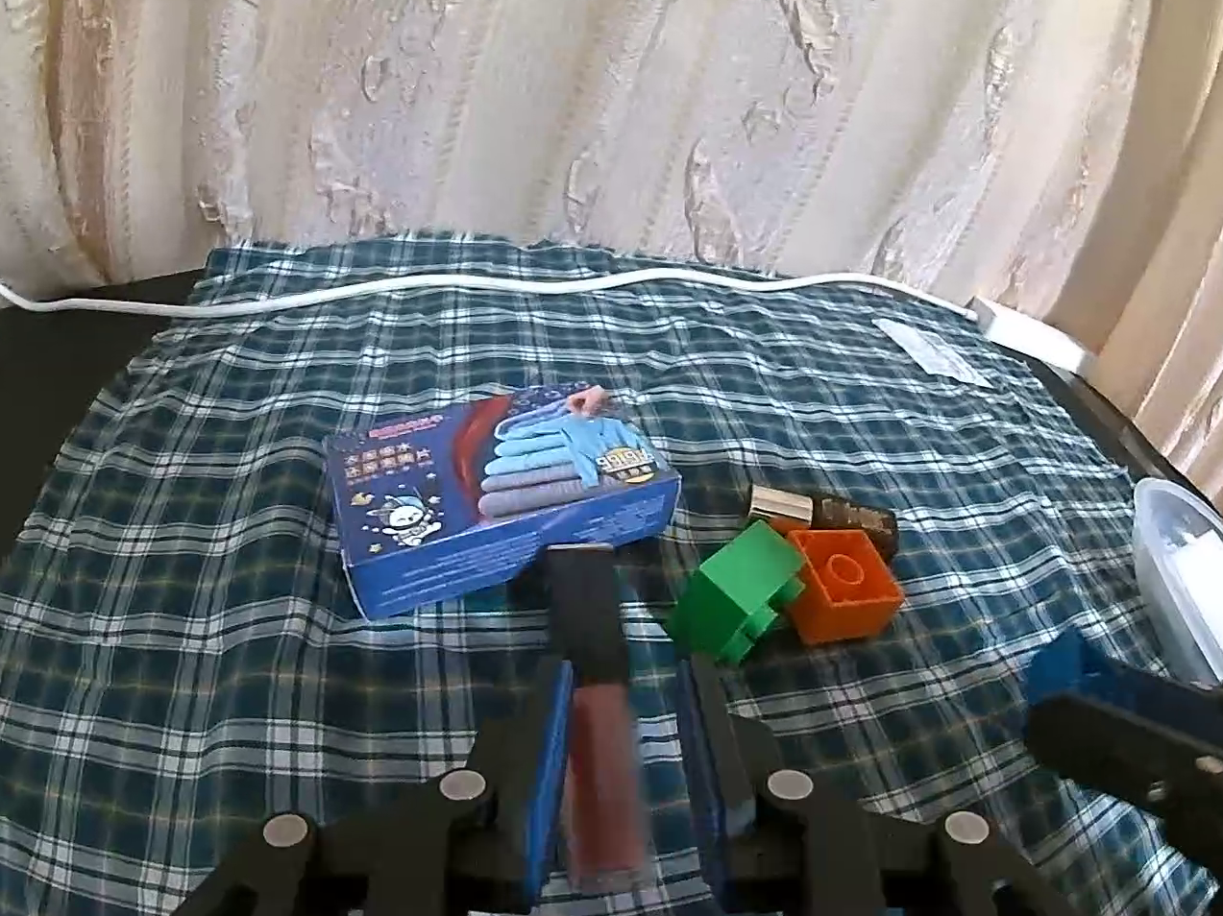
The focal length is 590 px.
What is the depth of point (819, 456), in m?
0.255
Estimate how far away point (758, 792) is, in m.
0.077
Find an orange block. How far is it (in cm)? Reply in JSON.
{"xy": [849, 599], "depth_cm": 17.3}
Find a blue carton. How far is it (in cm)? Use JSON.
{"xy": [449, 499], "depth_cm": 15.7}
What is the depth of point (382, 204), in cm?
32.5
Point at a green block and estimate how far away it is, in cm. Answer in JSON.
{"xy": [732, 599], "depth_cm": 14.8}
